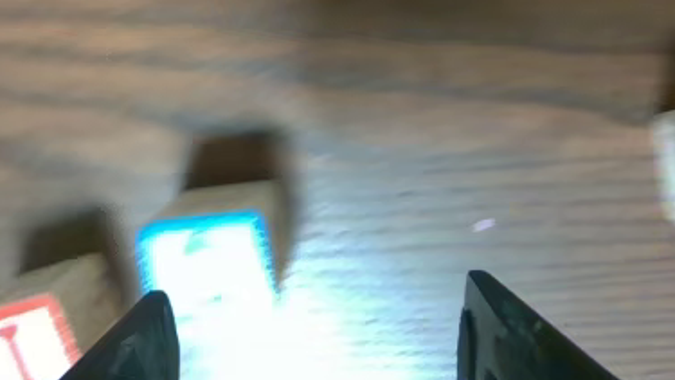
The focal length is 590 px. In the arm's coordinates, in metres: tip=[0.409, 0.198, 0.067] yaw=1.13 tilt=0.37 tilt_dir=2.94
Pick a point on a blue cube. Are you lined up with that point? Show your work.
Blue cube: pixel (204, 271)
Going straight down, the gripper lands at: (326, 223)
Gap right in the image ≈ -0.028 m
Gap up in the image ≈ -0.004 m
Image right, in the arm's axes = (cos(yaw), sin(yaw)) = (cos(1.13), sin(1.13)) = (0.427, 0.904)
Image up, in the arm's axes = (-sin(yaw), cos(yaw)) = (-0.904, 0.427)
Move = gap right × image right + gap up × image up = -0.028 × (0.427, 0.904) + (-0.004) × (-0.904, 0.427) = (-0.008, -0.027) m
Goal = tip + move = (0.409, 0.198) + (-0.008, -0.027) = (0.401, 0.171) m
Length of the move = √((-0.008)² + (-0.027)²) = 0.028 m
Lined up (within 0.02 m)? 0.028 ≥ 0.02, so no
